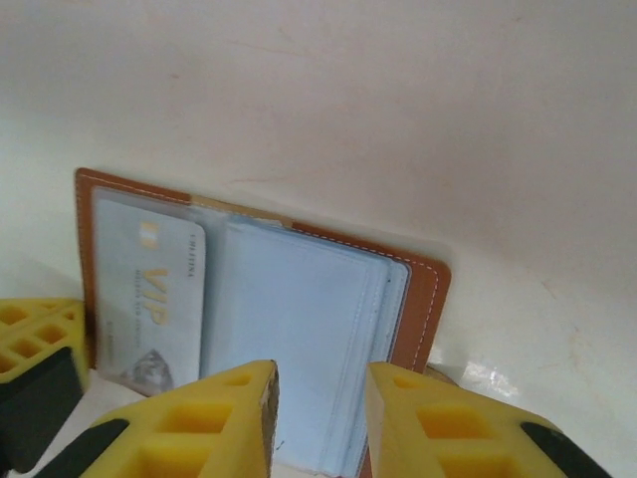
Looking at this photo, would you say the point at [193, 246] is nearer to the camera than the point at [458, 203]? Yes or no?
no

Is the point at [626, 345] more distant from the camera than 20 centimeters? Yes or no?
no

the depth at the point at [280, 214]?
About 14.7 centimeters from the camera.

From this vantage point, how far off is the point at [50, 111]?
Maybe 17.1 centimeters.

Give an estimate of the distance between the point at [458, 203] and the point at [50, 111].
It's about 17.6 centimeters.

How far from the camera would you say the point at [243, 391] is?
The camera is 7.4 centimeters from the point at [243, 391].

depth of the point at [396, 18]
About 11.9 centimeters.

